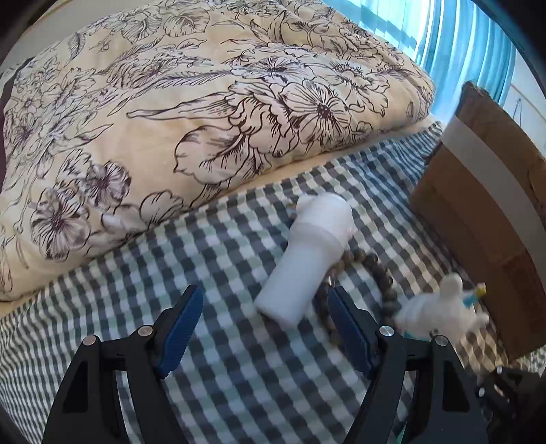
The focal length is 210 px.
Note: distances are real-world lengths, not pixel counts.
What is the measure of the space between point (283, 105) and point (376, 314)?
0.196 m

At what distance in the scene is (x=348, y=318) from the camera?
8.1cm

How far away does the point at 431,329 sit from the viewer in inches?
3.64

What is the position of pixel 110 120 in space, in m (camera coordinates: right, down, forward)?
(-0.150, -0.111, 0.140)

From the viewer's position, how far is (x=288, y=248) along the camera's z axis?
140 mm

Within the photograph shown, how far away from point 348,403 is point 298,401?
3.5 cm

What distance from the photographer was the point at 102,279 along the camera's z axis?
0.141m

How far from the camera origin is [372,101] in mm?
211

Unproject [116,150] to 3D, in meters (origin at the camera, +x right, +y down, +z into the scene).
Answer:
(-0.122, -0.069, 0.132)

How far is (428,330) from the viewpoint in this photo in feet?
0.310

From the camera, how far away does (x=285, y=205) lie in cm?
18.7

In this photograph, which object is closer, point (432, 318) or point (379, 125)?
point (432, 318)

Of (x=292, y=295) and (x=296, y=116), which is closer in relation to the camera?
(x=292, y=295)

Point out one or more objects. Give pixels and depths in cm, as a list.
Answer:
- checked sheet (218, 342): 12.7 cm

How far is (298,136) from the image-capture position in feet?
0.605

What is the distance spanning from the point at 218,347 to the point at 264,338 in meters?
0.033

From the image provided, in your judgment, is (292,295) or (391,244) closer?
(292,295)

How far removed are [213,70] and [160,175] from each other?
5.41 inches
